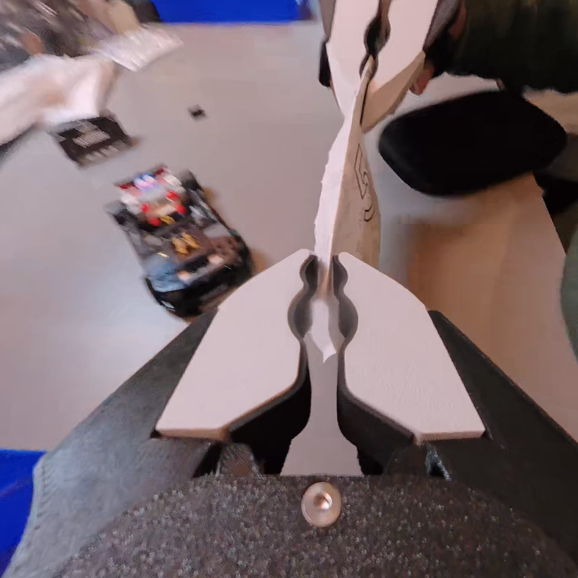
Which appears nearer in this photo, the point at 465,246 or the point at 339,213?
the point at 339,213

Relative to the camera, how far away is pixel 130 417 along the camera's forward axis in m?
0.070

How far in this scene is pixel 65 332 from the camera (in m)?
0.269

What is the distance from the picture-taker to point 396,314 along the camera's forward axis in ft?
0.295

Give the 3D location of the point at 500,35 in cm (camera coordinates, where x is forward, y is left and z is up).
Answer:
(24.0, -17.4, 20.8)

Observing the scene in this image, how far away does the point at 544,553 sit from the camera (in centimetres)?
4.2

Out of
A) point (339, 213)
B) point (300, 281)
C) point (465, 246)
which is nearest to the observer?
point (300, 281)

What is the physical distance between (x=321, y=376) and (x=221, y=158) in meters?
0.261

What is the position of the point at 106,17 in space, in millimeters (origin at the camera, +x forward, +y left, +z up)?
(521, 270, 414)

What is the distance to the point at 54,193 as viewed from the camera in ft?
1.182

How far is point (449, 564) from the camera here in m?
0.042

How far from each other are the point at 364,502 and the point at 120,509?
3.8 centimetres

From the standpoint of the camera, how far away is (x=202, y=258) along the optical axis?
0.251m

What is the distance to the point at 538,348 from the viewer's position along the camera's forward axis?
0.207 meters

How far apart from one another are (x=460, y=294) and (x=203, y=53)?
515mm

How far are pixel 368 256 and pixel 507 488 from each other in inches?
5.28

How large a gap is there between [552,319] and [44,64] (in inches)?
24.76

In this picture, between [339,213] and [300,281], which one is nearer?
[300,281]

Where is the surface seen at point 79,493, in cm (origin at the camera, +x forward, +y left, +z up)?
(5.9, 3.3, -3.3)

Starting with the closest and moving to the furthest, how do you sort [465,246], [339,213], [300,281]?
[300,281] < [339,213] < [465,246]

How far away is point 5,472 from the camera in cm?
15.8

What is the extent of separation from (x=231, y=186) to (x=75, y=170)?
0.576 ft
